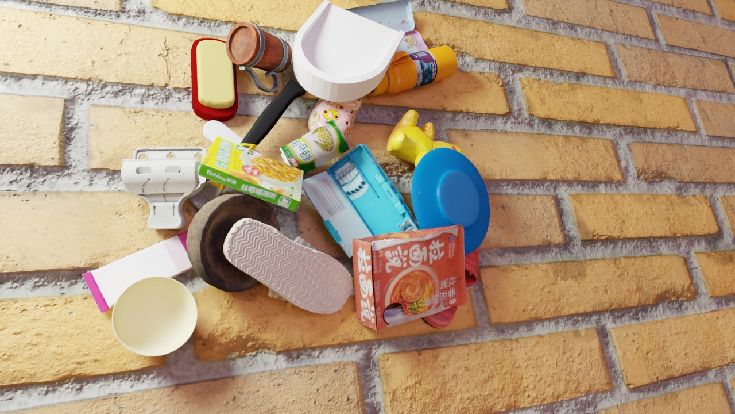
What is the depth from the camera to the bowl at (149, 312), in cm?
81.1
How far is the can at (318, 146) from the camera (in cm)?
100.7
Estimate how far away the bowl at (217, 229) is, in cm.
87.4
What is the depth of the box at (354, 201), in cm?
102.6
